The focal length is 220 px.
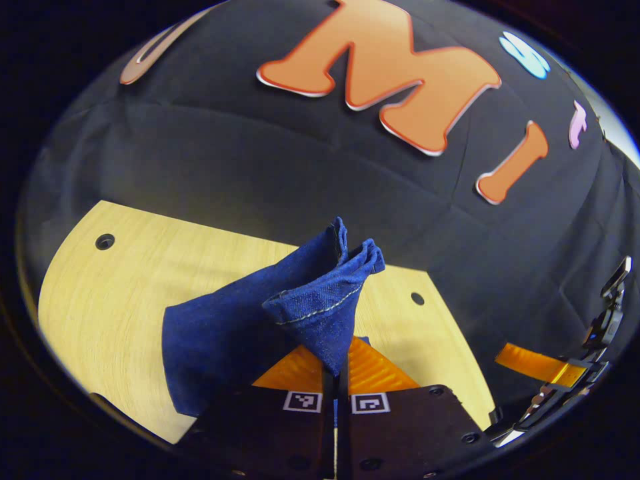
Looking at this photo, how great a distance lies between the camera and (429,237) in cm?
54.8

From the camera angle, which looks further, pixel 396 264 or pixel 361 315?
pixel 396 264

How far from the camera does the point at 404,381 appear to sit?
71 millimetres

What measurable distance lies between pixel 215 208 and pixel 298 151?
0.246 meters

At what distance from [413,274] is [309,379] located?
0.685 meters

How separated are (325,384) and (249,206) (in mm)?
434

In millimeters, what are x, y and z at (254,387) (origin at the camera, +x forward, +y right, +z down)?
(65, -29, 68)

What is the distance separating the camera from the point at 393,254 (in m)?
0.602

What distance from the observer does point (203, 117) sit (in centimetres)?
27.7

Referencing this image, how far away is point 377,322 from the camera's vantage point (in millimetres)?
436

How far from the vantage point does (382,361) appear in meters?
0.092

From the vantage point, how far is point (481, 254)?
60.6 centimetres

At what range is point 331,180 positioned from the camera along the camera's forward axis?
400 mm

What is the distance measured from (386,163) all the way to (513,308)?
2.483 feet

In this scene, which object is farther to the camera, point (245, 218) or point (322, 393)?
point (245, 218)

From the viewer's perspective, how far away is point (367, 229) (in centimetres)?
51.3

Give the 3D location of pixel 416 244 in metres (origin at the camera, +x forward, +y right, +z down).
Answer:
(0.572, 0.278, 0.013)

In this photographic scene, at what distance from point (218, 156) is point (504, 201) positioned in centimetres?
71.9

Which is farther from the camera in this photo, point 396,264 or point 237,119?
point 396,264

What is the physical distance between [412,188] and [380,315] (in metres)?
0.338

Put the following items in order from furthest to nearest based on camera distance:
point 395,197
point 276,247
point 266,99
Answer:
point 276,247
point 395,197
point 266,99

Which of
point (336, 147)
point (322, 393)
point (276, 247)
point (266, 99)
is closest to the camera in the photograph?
point (322, 393)

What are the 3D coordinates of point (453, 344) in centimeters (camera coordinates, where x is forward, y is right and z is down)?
(52.3, 43.2, 39.2)
